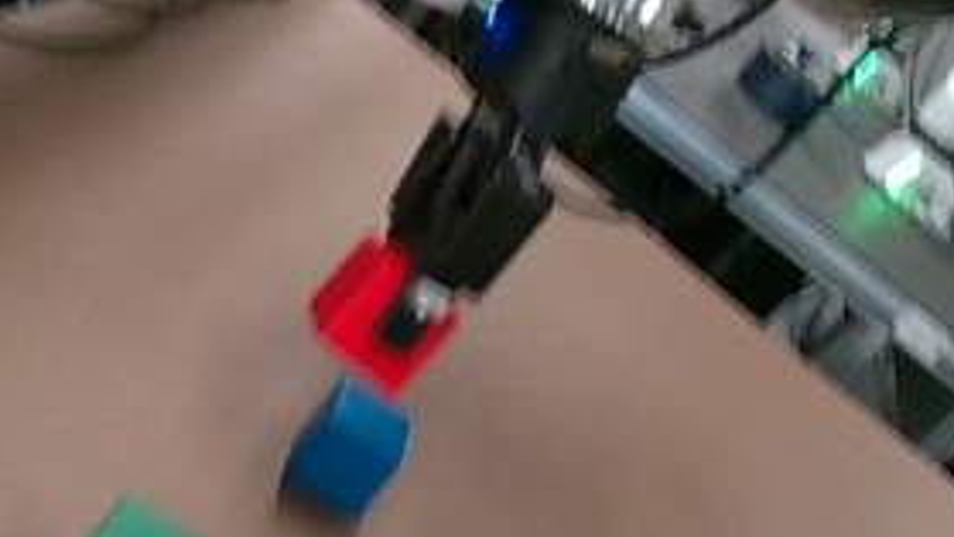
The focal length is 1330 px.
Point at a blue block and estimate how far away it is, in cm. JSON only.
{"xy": [350, 449], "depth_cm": 72.7}
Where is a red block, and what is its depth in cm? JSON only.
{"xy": [388, 309], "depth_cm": 60.7}
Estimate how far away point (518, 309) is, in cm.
113.2
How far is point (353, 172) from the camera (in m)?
1.141
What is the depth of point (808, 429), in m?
1.350
